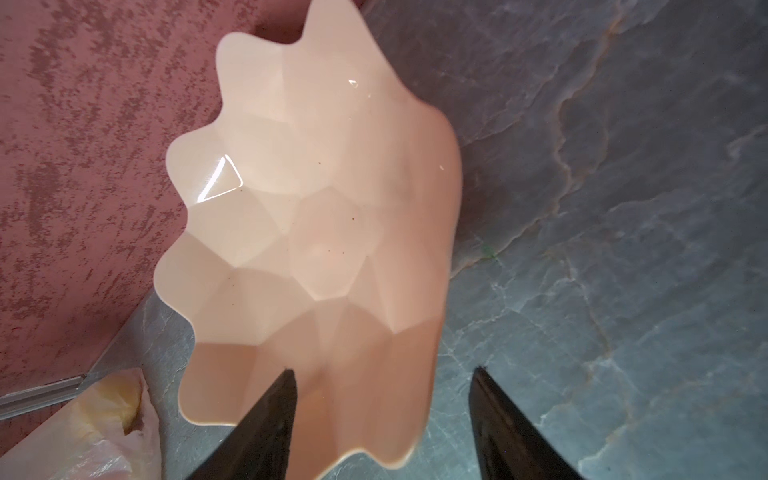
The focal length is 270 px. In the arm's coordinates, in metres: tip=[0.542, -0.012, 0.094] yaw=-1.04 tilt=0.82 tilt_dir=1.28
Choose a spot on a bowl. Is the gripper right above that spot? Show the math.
Bowl: pixel (332, 208)
Where the gripper would land: (452, 337)
Error right in the image ≈ -0.090 m
Error up in the image ≈ 0.078 m
Image right, in the arm's axes = (cos(yaw), sin(yaw)) = (cos(-1.04), sin(-1.04)) = (0.506, -0.862)
Image up, in the arm's axes = (-sin(yaw), cos(yaw)) = (0.862, 0.506)
Move = error right × image right + error up × image up = -0.090 × (0.506, -0.862) + 0.078 × (0.862, 0.506) = (0.022, 0.117) m
Goal = tip + move = (0.542, -0.012) + (0.022, 0.117) = (0.564, 0.105) m
Length of the move = √(0.022² + 0.117²) = 0.119 m
Lined up (within 0.02 m)? 0.119 ≥ 0.02, so no
